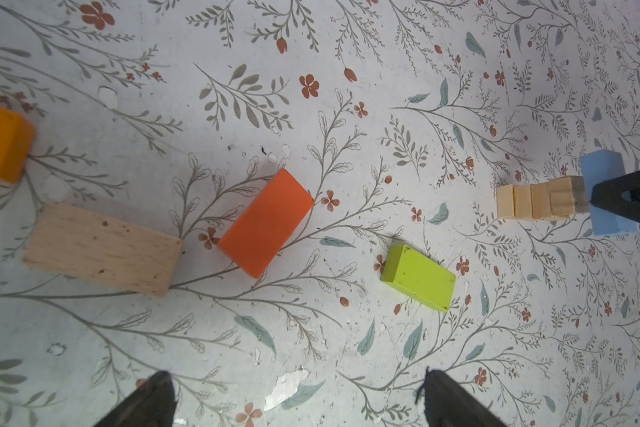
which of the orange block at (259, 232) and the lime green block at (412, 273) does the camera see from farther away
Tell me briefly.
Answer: Probably the lime green block.
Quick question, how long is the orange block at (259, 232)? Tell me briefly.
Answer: It comes to about 0.060 metres.
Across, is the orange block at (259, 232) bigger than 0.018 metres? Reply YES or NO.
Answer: YES
